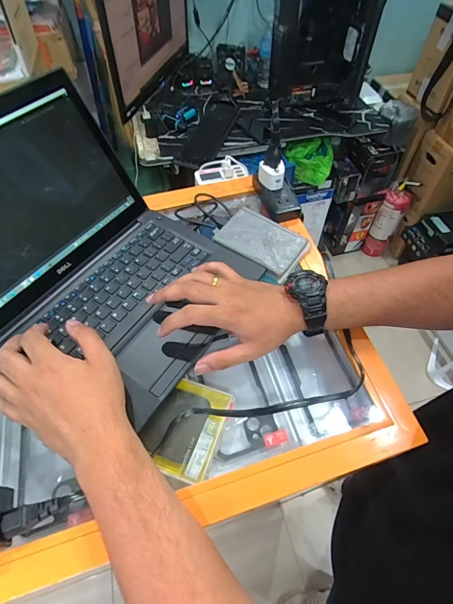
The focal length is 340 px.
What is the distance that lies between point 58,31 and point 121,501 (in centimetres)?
139.8

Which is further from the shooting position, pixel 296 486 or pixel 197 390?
pixel 197 390

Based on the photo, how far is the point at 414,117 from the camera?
136.8 centimetres

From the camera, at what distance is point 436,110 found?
1475 millimetres

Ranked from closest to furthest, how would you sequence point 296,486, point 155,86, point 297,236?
point 296,486 → point 297,236 → point 155,86

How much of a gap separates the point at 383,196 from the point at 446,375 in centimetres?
91.6

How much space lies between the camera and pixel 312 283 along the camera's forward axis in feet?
1.250

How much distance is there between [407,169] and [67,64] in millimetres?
1507

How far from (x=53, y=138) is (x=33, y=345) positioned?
25.2 centimetres

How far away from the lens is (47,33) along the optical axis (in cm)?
107.7

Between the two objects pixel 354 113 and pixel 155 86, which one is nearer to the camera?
pixel 155 86

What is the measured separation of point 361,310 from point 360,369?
7.0 centimetres

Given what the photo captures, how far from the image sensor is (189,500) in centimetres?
32.3

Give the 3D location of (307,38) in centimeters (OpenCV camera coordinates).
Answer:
(34.6, -112.7, 139.1)

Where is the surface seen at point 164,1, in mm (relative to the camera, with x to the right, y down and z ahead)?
(-198, -972, 1075)

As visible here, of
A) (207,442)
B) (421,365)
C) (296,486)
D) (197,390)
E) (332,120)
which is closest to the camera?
(296,486)

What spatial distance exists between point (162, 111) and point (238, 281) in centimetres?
132.7

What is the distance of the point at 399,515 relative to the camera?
0.297 m

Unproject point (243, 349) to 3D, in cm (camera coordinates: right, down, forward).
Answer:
(2.0, 5.1, 36.9)

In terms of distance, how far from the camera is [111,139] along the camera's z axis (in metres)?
1.636

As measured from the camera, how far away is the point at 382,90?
1585mm

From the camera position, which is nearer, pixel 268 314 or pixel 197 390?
pixel 268 314

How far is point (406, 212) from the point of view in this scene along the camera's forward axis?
172.7 centimetres
